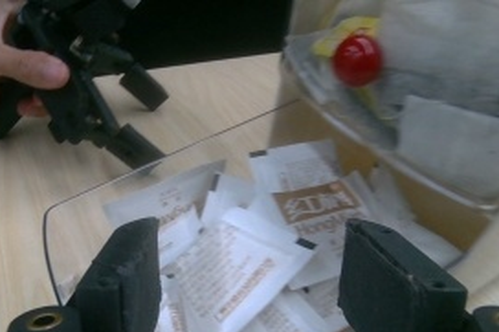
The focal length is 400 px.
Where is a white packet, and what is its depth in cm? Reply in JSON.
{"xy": [237, 266], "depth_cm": 17.1}
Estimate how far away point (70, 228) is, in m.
0.191
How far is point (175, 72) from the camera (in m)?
0.426
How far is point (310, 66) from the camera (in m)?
0.178
